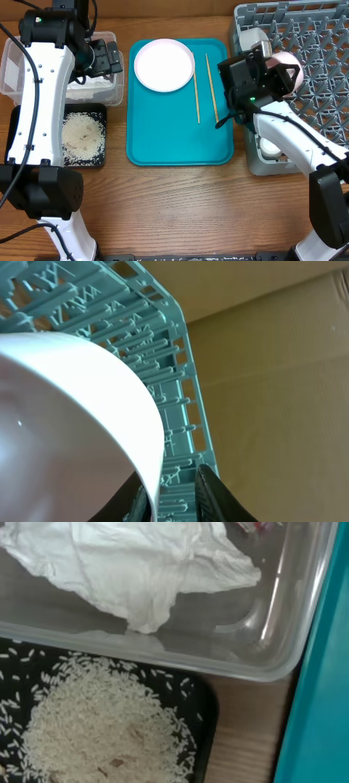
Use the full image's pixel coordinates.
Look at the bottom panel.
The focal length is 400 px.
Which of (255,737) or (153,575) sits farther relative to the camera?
(255,737)

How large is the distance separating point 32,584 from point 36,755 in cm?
12.9

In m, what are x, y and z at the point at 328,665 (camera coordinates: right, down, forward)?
(0.118, 0.009, 0.294)

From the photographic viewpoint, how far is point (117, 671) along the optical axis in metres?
0.317

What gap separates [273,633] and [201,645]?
0.054 metres

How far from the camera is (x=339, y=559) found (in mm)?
287

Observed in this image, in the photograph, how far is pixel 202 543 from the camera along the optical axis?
27.0 centimetres

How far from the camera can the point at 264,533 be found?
11.35 inches

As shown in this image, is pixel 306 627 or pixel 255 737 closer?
pixel 306 627

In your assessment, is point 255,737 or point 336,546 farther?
point 255,737

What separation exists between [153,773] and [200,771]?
0.037 meters

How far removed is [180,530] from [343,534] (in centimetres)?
12.1

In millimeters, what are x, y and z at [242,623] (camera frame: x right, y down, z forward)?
(51, -22, 298)

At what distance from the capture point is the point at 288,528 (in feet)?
0.941

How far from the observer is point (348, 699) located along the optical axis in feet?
0.963

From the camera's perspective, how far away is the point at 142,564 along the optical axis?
0.280 m

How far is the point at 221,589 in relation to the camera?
0.939 ft
